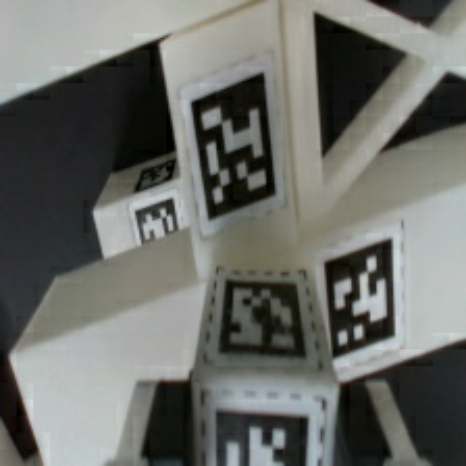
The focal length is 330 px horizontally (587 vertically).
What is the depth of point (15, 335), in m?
0.214
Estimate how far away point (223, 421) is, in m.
0.067
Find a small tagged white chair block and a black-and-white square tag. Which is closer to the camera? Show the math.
Small tagged white chair block: at (265, 387), depth ≈ 6.5 cm
Black-and-white square tag: at (229, 117), depth ≈ 9.0 cm
Compare the depths: 6.5 < 9.0
Answer: small tagged white chair block
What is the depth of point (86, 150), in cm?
18.9
